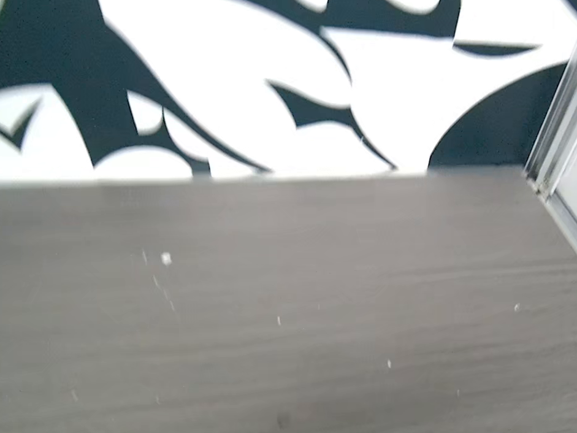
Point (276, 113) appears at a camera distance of 480 mm.
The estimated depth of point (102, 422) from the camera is 283 mm.
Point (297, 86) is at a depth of 462 mm.
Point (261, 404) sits 281 mm from the camera.
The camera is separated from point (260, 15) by 423 mm.
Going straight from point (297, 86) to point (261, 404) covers 310 mm.
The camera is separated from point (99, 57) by 445 mm.
